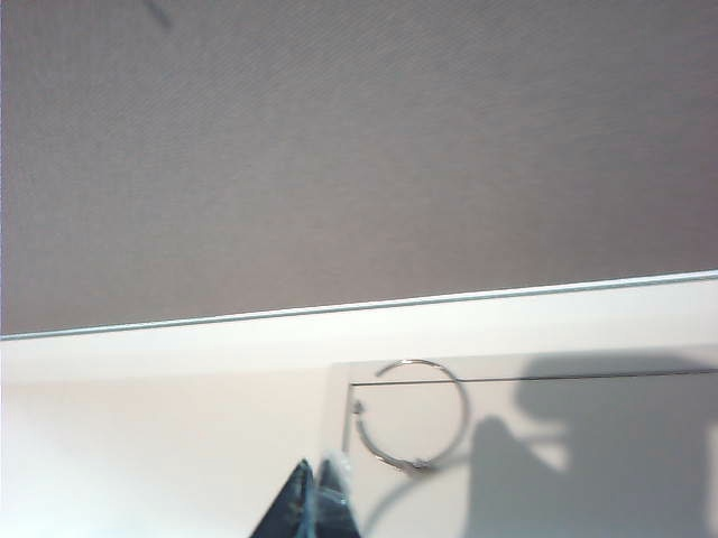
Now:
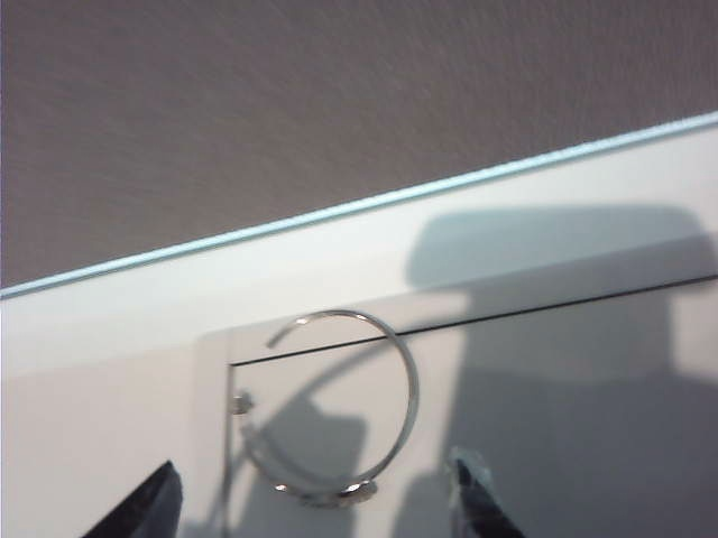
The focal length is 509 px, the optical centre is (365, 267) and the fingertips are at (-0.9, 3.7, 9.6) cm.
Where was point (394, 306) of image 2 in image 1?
[461, 363]
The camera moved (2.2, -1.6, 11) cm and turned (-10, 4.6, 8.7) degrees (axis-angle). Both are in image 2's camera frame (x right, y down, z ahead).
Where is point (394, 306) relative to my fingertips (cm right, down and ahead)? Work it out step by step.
Match in image 1: (461, 363)
Lens distortion: small
Corrected for the turn = (461, 363) rotated by (10, -4.6, -8.7) degrees = (425, 261)
Shift in y = 261 - 306 = -45 px
Pixels from centre = 261 - 267 = -6 px
Depth = (focal length * move down - pixels from centre * move ahead) / shift = (509 * (-1.6) - (-6) * 11) / (-45) = (-814.4 - (-66)) / (-45) = -748.4 / (-45) = 16.6 cm
Right of the camera = (x - centre x) * depth / focal length = (394 - 365) * 16.6 / 509 = 0.9 cm
Down from the camera = (y - centre y) * depth / focal length = (306 - 267) * 16.6 / 509 = 1.3 cm
Offset = (right, down, depth) - fingertips = (0.9, 1.3, 16.6) - (-0.9, 3.7, 9.6) = (1.8, -2.4, 7.0) cm
Is that point where the fingertips would close? no
